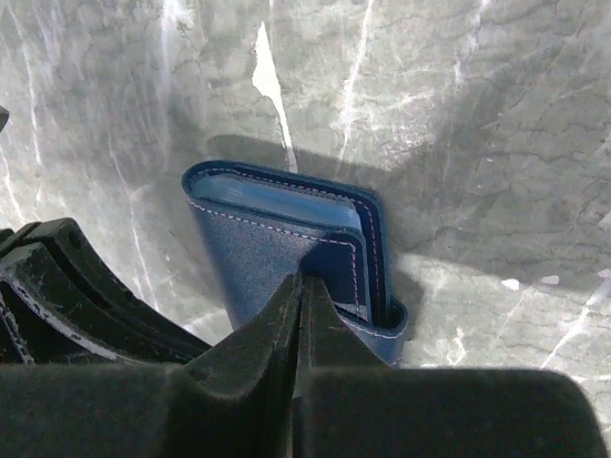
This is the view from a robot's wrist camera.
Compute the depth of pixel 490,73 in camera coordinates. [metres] Depth: 0.103 metres.
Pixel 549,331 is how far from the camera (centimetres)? About 13.1 centimetres from the camera.
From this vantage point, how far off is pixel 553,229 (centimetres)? Estimated at 11.4 centimetres.
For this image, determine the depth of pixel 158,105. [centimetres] 18.1 centimetres.
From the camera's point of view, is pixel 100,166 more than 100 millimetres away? yes
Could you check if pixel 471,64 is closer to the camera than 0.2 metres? yes
